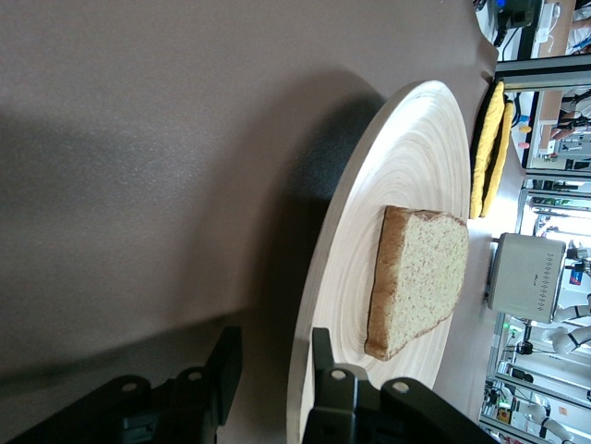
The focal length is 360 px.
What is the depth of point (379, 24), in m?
0.252
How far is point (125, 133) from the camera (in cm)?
11.6
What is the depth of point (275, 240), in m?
0.190
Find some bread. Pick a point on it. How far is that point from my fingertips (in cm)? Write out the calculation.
Where the fingertips would meet: pixel (276, 361), depth: about 16.4 cm
Bread: pixel (420, 277), depth: about 29.6 cm
Forward = object depth - fingertip depth = 29.6 - 16.4 = 13.2 cm
Right of the fingertips: about 11.2 cm
Down from the fingertips: about -1.9 cm
Total distance = sqrt(forward^2 + right^2 + down^2) = sqrt(13.2^2 + 11.2^2 + (-1.9)^2) = 17.4 cm
